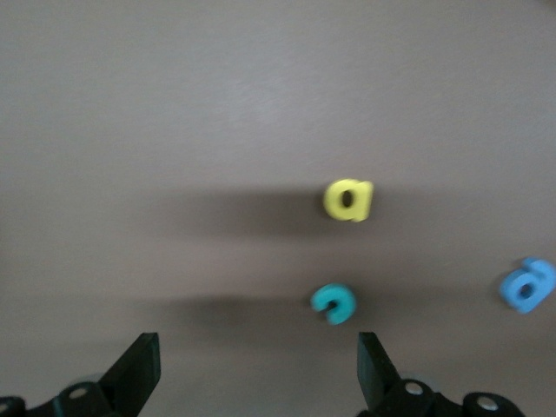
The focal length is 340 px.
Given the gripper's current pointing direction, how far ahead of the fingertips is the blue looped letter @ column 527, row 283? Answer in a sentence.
The approach depth from the fingertips to the blue looped letter @ column 527, row 283 is about 0.053 m.
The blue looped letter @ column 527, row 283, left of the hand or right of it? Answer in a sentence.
With respect to the fingers, the blue looped letter @ column 527, row 283 is located on the right.
